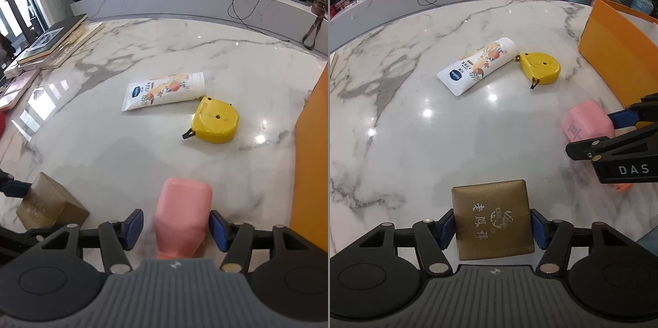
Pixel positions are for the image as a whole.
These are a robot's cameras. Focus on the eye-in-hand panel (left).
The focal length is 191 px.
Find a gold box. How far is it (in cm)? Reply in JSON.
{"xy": [50, 209], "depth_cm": 14.4}
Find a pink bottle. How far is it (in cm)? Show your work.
Position in the image: (183, 209)
Endpoints: (154, 216), (208, 224)
Size in the image = √((208 - 154)² + (224 - 216)²) = 55 px
Real size ≈ 3.6 cm
Distance from the camera = focal length · real size / size in the image = 191 · 3.6 / 55 = 12.5 cm
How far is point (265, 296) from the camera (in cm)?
4.1
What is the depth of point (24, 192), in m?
0.15
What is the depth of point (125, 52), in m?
0.32
